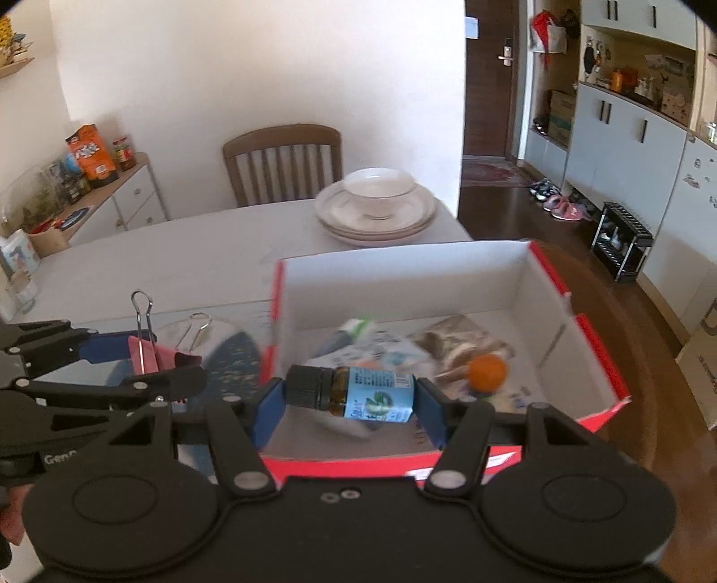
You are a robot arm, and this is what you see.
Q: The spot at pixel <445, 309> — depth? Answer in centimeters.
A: Looks like 39.3cm.
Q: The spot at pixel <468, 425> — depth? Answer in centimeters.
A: Looks like 8.0cm.
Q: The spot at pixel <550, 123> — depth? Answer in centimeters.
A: Looks like 202.8cm.
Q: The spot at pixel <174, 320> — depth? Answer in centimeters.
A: Looks like 43.8cm.
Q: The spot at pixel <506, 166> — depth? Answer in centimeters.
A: Looks like 258.4cm.
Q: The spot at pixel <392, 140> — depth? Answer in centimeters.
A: Looks like 116.9cm.
